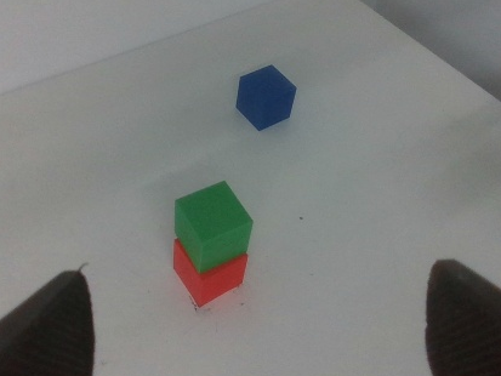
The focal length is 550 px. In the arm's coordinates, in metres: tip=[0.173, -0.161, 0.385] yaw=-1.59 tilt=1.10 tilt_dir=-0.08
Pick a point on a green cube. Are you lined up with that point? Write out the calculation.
Green cube: pixel (212, 221)
Where the gripper would land if lowered vertically: below the image
Offset right in the image: about 0.001 m
Offset up in the image: about 0.204 m
Image right, in the arm's axes = (cos(yaw), sin(yaw)) = (cos(-1.59), sin(-1.59)) = (-0.019, -1.000)
Image up, in the arm's axes = (-sin(yaw), cos(yaw)) = (1.000, -0.019)
Move = offset right * image right + offset up * image up = 0.001 * (-0.019, -1.000) + 0.204 * (1.000, -0.019) = (0.204, -0.005) m
New position = tip + move = (0.173, -0.161) + (0.204, -0.005) = (0.377, -0.166) m
Distance to move = sqrt(0.204^2 + (-0.005)^2) = 0.204 m
Lined up (within 0.02 m)? 0.204 >= 0.02, so no
